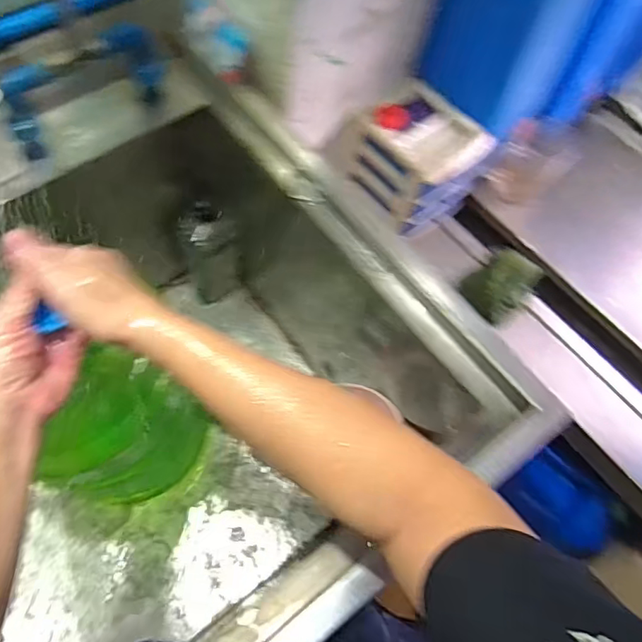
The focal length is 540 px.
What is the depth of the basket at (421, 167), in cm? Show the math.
Edge pixels: (475, 122), (396, 228)
Physical size ~ 20.8 cm
Size in the image = sqrt((475 - 396)**2 + (228 - 122)**2) = 132 px
Depth = focal length * physical size / size in the image = 540 * 20.8 / 132 = 85.1 cm
